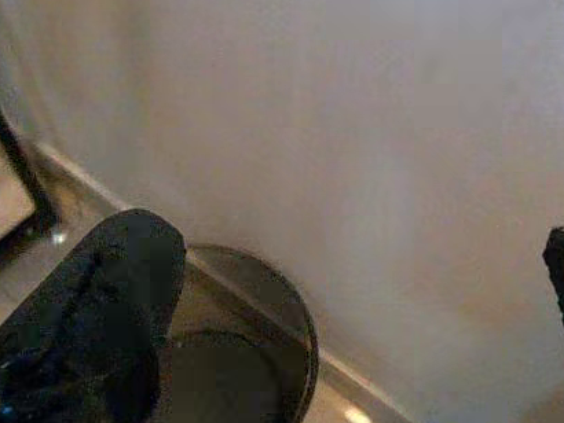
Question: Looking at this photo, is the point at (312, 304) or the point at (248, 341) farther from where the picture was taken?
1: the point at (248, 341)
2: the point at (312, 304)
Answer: 1: the point at (248, 341)

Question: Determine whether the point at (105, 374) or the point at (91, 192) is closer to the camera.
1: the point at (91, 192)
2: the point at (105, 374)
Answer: 2: the point at (105, 374)

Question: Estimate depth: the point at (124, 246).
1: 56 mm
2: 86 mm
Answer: 2: 86 mm

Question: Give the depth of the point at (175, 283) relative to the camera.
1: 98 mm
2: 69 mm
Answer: 1: 98 mm

